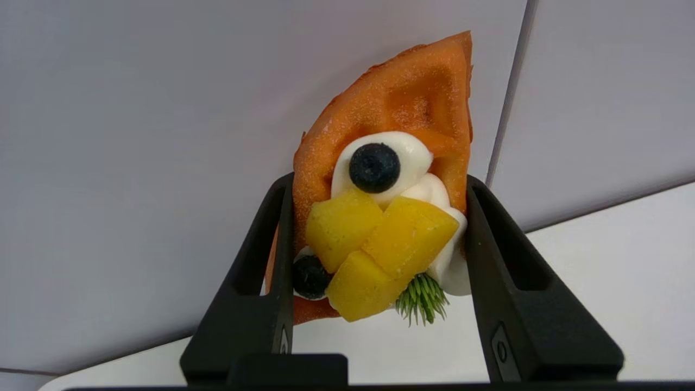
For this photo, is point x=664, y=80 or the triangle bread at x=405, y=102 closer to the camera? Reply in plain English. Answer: Checking point x=664, y=80 against the triangle bread at x=405, y=102, the one with less depth is the triangle bread at x=405, y=102.
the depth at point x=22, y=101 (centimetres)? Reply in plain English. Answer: Along the camera's viewing axis, point x=22, y=101 is 13.2cm out.
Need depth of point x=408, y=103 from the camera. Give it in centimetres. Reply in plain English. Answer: Point x=408, y=103 appears at a camera distance of 11.3cm.
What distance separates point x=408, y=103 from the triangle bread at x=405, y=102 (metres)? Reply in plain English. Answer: The 3D distance between point x=408, y=103 and the triangle bread at x=405, y=102 comes to 0.001m.
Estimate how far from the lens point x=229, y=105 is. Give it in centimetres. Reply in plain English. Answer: Seen from the camera, point x=229, y=105 lies at a depth of 15.3cm.
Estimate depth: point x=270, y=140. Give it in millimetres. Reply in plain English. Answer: Along the camera's viewing axis, point x=270, y=140 is 173mm out.
